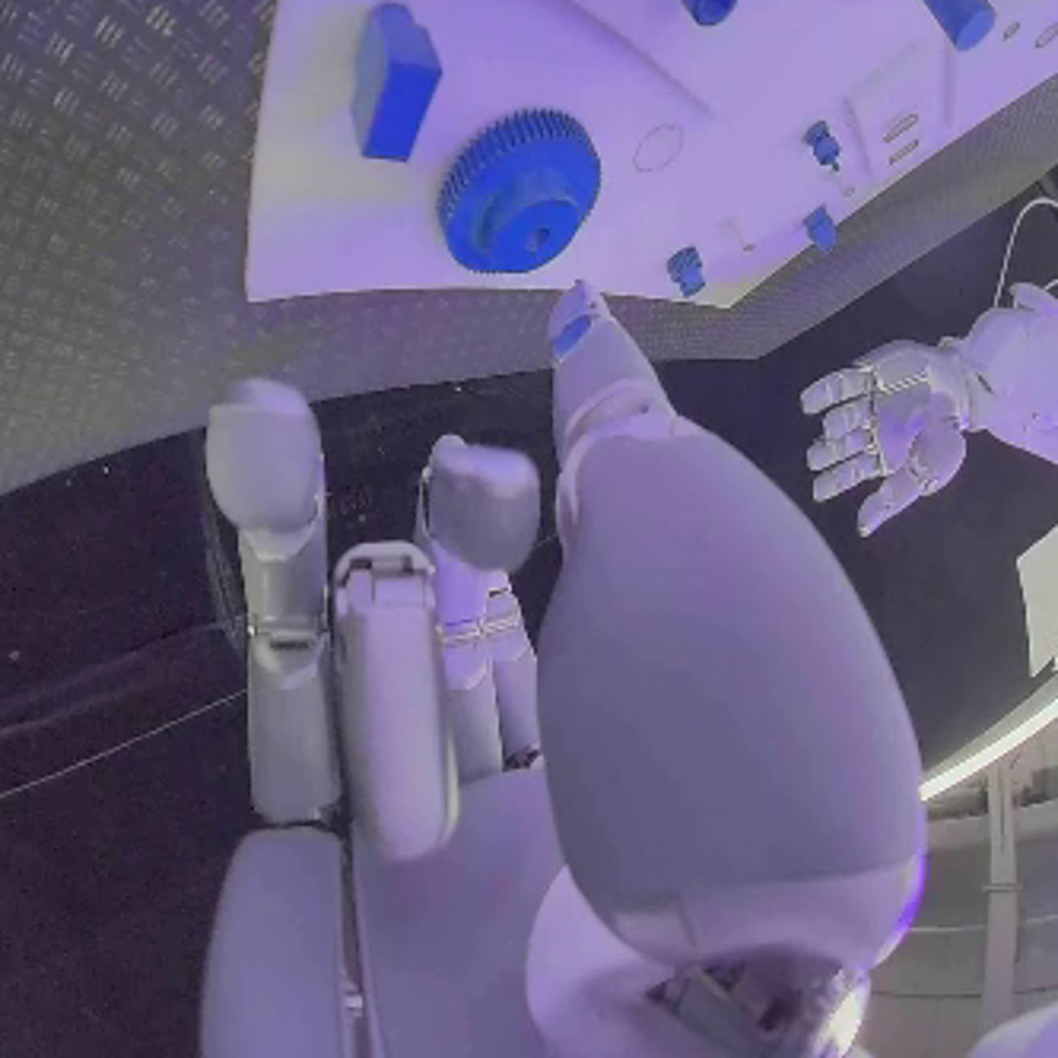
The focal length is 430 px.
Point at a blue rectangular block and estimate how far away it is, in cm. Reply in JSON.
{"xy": [395, 68], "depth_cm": 6.3}
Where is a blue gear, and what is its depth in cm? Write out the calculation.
Pixel: (522, 192)
Endpoints: (519, 112), (519, 271)
Span in the image = 271 − 112 = 159 px
True span ≈ 4.8 cm
Depth = focal length × true span ÷ span in the image = 430 × 4.8 ÷ 159 = 13.0 cm
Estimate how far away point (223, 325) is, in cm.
12.5
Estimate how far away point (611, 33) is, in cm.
9.8
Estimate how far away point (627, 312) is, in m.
0.31
